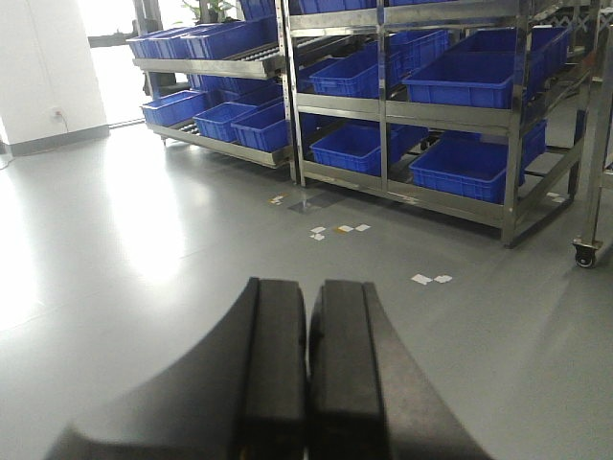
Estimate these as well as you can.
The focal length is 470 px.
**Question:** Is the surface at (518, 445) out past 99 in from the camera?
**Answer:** no

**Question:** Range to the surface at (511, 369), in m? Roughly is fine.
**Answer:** 1.30

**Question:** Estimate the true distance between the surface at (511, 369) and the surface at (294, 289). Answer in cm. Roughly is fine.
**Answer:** 139

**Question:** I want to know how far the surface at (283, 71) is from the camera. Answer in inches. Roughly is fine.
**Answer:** 104

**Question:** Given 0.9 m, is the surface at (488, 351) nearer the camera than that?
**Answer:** no

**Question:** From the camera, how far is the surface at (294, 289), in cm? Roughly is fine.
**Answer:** 11

